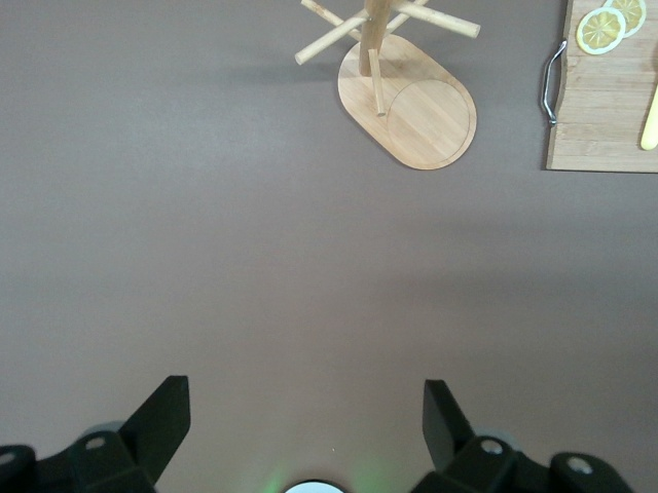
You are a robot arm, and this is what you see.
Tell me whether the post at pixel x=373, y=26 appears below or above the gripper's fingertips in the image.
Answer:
In the image, the post at pixel x=373, y=26 is above the gripper's fingertips.
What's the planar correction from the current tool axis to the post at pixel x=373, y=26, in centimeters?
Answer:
The gripper should go 4.9 cm to the right and 25.5 cm up.
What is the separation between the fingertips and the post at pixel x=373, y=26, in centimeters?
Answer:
It's 34.9 cm.
